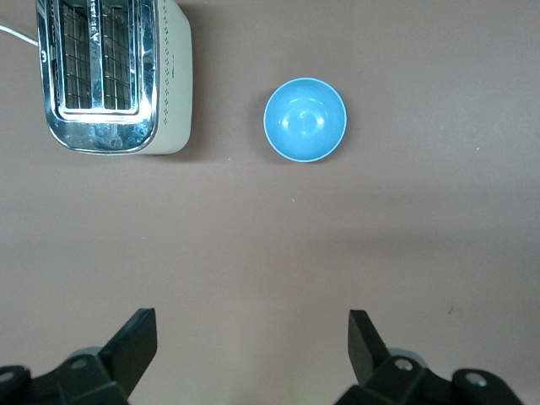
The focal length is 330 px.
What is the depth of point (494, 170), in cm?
57.9
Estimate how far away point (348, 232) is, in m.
0.607
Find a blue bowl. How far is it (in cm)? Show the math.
Pixel: (305, 113)
Opposite edges: (305, 78), (305, 161)
Apparent size = 161 − 78 = 83 px
Actual size ≈ 13.5 cm
Distance from the camera = focal length × actual size ÷ apparent size = 330 × 13.5 ÷ 83 = 53.7 cm
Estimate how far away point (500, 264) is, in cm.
60.4
